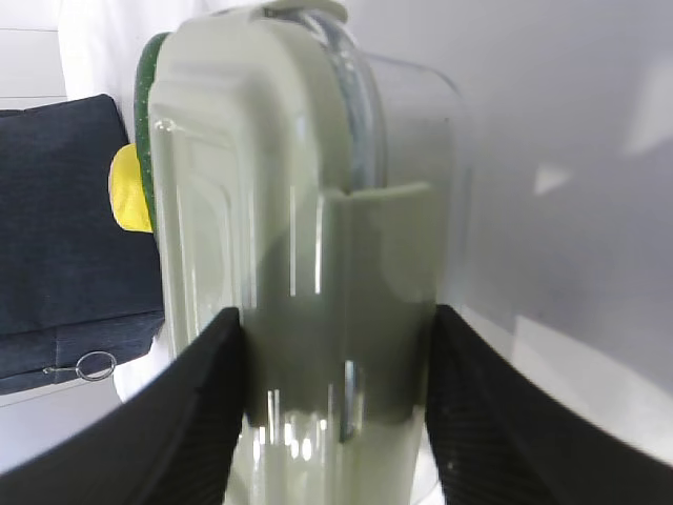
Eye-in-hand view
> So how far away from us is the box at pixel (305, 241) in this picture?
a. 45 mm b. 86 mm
b
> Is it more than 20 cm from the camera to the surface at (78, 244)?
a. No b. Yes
b
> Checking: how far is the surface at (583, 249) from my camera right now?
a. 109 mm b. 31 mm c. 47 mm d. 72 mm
a
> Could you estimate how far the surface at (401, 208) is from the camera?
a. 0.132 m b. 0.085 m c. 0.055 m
b
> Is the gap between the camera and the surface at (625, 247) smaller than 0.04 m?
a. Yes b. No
b
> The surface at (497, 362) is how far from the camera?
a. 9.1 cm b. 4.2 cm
a
